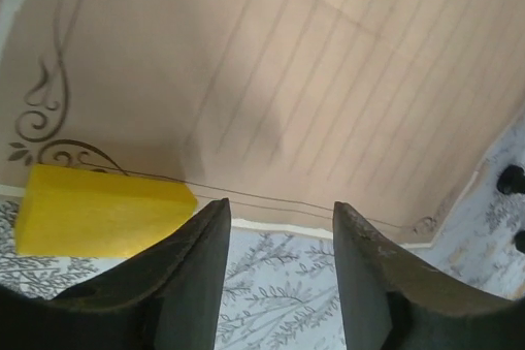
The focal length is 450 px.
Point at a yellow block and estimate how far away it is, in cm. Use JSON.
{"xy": [93, 214], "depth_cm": 13.1}
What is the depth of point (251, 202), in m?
0.181
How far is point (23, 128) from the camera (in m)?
0.122
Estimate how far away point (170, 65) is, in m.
0.137
